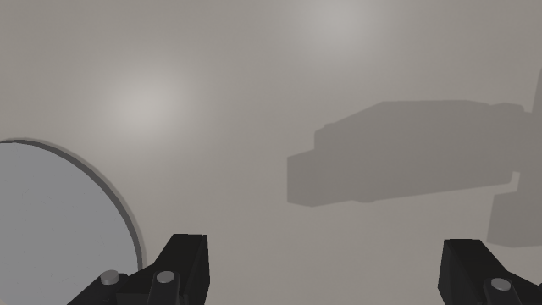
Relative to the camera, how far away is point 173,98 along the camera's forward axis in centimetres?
18.5

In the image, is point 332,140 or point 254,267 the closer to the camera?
point 332,140

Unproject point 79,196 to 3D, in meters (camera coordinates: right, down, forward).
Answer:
(-0.082, 0.019, 0.211)

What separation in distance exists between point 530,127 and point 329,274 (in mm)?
91

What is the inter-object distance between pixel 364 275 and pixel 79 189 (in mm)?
124

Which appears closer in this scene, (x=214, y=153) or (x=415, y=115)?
(x=415, y=115)

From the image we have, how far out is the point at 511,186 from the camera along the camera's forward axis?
162 mm

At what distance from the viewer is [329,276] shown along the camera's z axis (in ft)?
0.639

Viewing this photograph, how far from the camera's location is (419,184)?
17.1cm

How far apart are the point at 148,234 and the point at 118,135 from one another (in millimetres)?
46

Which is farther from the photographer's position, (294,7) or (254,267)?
(254,267)

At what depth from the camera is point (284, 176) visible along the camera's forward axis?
18.4 cm

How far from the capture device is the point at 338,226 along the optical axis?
0.609ft

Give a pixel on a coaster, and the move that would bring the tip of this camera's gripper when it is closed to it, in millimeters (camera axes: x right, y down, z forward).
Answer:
(58, 226), offset (-113, -1, 64)

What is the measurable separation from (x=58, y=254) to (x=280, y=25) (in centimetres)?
15.0

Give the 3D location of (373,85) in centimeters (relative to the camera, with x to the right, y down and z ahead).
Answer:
(3.4, -2.2, 16.3)

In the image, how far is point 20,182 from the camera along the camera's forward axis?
0.217m

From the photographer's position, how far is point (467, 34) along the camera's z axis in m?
0.149
